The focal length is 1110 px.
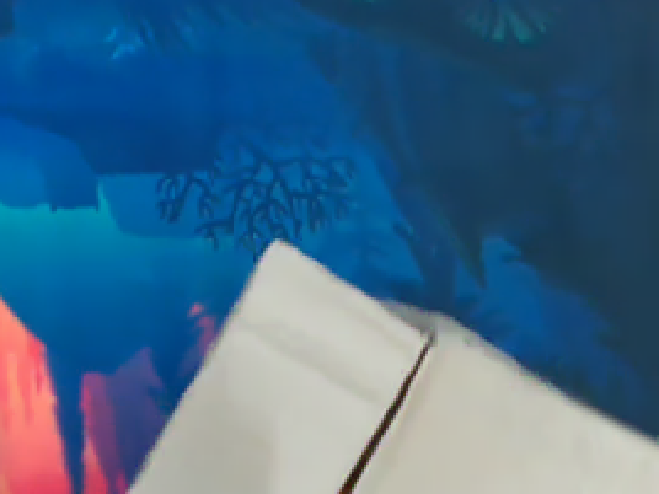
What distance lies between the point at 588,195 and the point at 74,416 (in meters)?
0.23

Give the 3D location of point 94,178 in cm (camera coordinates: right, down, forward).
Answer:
(-9.2, -2.7, 43.1)

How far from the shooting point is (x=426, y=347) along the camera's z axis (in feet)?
1.03

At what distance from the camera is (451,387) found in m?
0.31

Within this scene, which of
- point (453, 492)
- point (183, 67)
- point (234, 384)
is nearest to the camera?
point (234, 384)

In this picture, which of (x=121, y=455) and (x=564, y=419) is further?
(x=121, y=455)

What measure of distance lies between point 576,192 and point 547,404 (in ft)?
0.54

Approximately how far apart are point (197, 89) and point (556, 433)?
0.20m

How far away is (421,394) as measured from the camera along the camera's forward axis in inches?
12.05

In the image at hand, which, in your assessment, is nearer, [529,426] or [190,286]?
[529,426]

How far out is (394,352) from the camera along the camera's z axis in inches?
12.23

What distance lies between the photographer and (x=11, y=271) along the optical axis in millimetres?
428

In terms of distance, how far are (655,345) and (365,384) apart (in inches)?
7.95

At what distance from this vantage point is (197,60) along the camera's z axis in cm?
43.6

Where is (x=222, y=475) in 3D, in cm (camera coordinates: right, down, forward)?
(-2.7, 5.9, 28.3)

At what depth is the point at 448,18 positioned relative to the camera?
0.45 meters

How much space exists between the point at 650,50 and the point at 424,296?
13.5cm

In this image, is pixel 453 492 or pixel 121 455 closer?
pixel 453 492

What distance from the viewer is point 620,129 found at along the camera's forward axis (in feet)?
1.51

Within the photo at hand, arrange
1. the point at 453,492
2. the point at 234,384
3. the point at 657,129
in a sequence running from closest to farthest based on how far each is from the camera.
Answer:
the point at 234,384
the point at 453,492
the point at 657,129

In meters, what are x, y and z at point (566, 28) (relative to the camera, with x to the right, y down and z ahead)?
(0.095, -0.088, 0.457)

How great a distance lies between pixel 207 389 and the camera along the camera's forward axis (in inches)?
10.84

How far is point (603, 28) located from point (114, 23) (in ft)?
0.64
